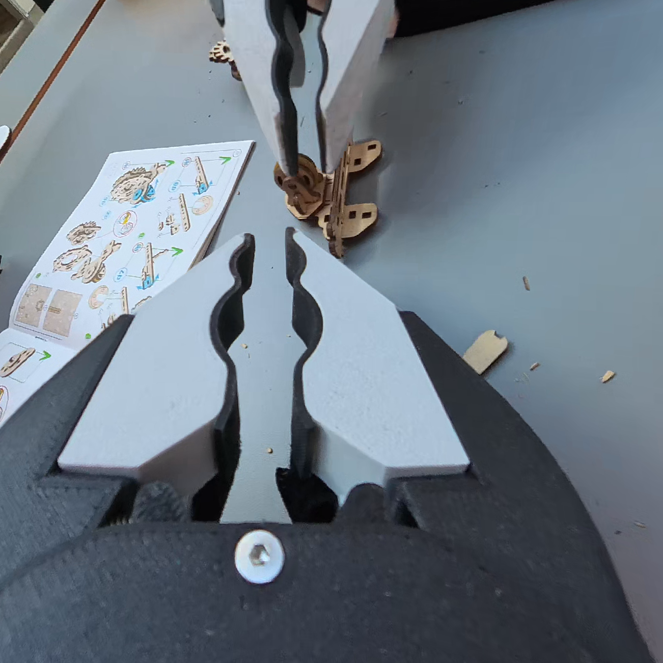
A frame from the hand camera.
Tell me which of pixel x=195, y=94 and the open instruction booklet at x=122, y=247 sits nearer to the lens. open instruction booklet at x=122, y=247
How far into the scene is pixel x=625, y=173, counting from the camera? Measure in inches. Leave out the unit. 6.4
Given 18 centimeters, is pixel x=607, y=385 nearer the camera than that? Yes.
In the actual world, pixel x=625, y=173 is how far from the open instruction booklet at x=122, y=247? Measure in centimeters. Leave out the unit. 24.9
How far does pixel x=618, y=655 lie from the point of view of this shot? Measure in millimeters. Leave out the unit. 56
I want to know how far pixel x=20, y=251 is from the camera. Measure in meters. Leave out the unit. 0.282
